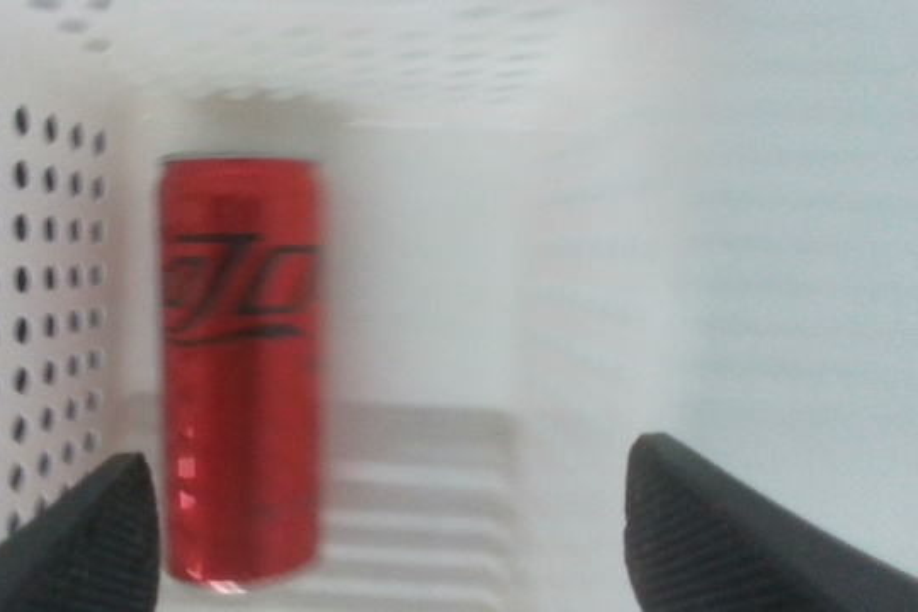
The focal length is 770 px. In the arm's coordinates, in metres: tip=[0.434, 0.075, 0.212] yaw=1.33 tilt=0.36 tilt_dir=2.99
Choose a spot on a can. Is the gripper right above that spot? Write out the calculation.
Can: pixel (238, 356)
Where the gripper would land: (404, 385)
Error right in the picture ≈ -0.050 m
Error up in the picture ≈ 0.018 m
Picture right, in the arm's axes = (cos(yaw), sin(yaw)) = (cos(1.33), sin(1.33)) = (0.238, 0.971)
Picture up, in the arm's axes = (-sin(yaw), cos(yaw)) = (-0.971, 0.238)
Move = error right · picture right + error up · picture up = -0.050 · (0.238, 0.971) + 0.018 · (-0.971, 0.238) = (-0.029, -0.044) m
New position = tip + move = (0.434, 0.075) + (-0.029, -0.044) = (0.405, 0.031) m
Length of the move = √((-0.029)² + (-0.044)²) = 0.053 m
Lined up (within 0.02 m)? 0.053 ≥ 0.02, so no
